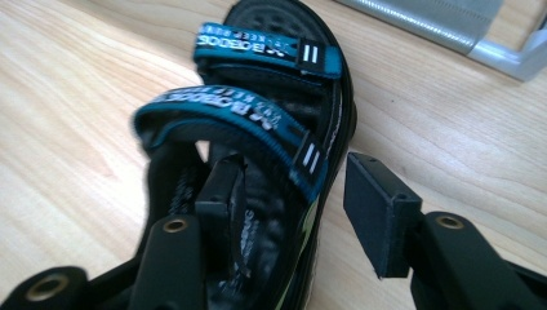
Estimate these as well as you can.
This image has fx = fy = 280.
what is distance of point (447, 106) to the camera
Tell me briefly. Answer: Depth: 16.5 centimetres.
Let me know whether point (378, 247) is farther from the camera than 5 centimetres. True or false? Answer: True
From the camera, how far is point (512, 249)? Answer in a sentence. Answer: Point (512, 249) sits about 14.7 centimetres away.
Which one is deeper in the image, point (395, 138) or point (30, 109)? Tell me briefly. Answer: Farther: point (30, 109)
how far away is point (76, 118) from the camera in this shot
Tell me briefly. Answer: 19.8 centimetres from the camera.
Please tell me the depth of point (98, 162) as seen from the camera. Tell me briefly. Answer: Roughly 18.9 centimetres.
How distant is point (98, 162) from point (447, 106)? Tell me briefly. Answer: approx 22.5 centimetres
